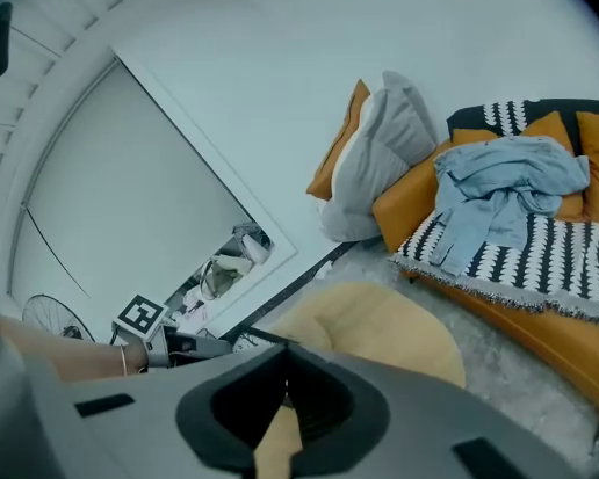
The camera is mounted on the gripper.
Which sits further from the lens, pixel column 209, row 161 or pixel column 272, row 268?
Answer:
Pixel column 272, row 268
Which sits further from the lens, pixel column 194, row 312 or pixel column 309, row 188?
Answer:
Pixel column 194, row 312
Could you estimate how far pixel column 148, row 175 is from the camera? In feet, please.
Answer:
3.5 feet
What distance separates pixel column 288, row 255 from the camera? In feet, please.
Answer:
4.2 feet
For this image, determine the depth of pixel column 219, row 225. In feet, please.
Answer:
4.4 feet
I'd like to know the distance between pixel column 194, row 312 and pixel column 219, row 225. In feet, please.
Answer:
2.5 feet
